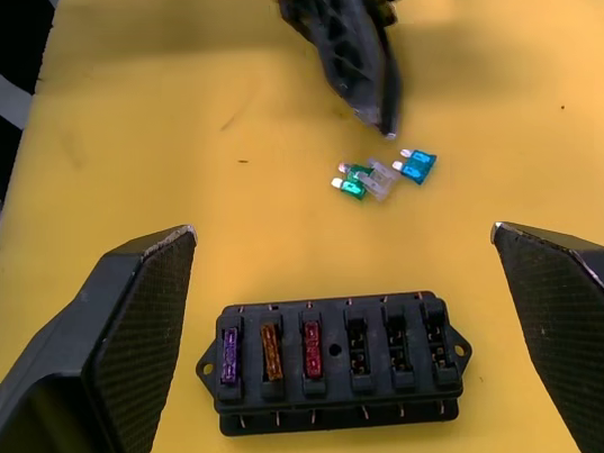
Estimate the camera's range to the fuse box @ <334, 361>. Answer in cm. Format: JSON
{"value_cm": 16.2}
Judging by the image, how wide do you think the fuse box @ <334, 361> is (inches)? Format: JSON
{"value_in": 1.9}
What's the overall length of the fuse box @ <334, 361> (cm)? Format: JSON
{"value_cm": 11.2}
